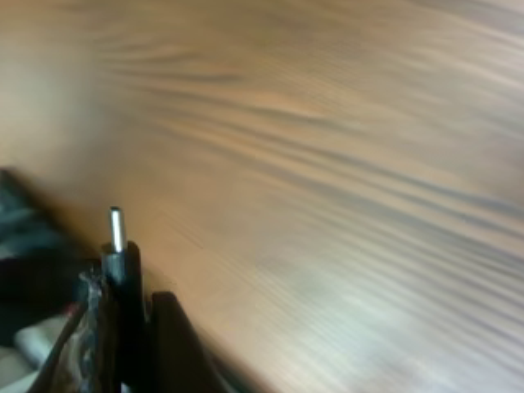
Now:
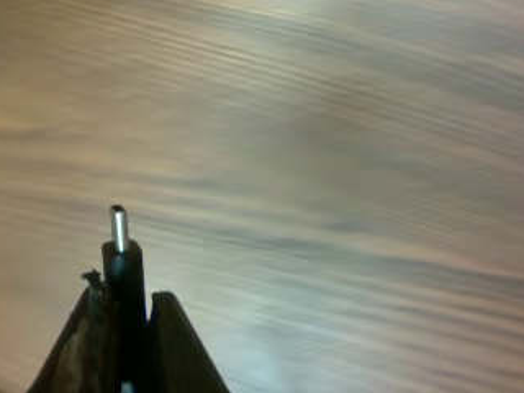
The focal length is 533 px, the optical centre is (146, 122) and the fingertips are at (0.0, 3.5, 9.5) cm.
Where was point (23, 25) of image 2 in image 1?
[335, 17]
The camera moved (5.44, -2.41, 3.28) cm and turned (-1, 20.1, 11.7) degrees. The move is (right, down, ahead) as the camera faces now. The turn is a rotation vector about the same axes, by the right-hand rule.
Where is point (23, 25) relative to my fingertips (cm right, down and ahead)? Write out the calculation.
Match in image 1: (335, 17)
Lens distortion: small
With the camera's turn undone = (335, 17) rotated by (1, -20.1, -11.7) degrees = (118, -3)
Disparity in x = 118 - 23 = 95 px
Pixels from centre = 118 - 146 = -28 px
Depth = (focal length * move right - pixels from centre * move ahead) / disparity = (533 * 5.44 - (-28) * 3.28) / 95 = (2899.52 - (-91.84)) / 95 = 2991.36 / 95 = 31.5 cm
Right of the camera = (x - centre x) * depth / focal length = (23 - 146) * 31.5 / 533 = -7.3 cm
Down from the camera = (y - centre y) * depth / focal length = (25 - 122) * 31.5 / 533 = -5.7 cm
From the fingertips = (right, down, depth) - fingertips = (-7.3, -5.7, 31.5) - (0.0, 3.5, 9.5) = (-7.3, -9.2, 22.0) cm
Between the fingers? no
